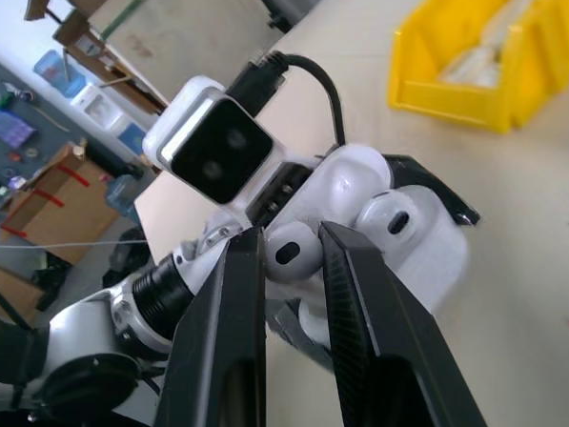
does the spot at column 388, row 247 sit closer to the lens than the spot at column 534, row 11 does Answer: yes
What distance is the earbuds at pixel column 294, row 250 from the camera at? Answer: 10 cm
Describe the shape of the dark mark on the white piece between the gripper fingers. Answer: The dark mark is an elongated oval.
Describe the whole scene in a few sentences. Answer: Two dark gripper fingers reach over a pale tabletop toward small, rounded white pieces with dark oval marks. A white and black robotic device with a cable is next to them, and a yellow bin sits at the upper right. A cluttered room with a cardboard box and water bottles is visible in the background on the left.
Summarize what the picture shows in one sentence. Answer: A gripper with dark fingers is positioned around a small white earbud-like piece above a light table, with white robotic equipment nearby.
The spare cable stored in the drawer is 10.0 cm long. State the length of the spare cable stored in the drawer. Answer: The spare cable is 10.0 cm long.
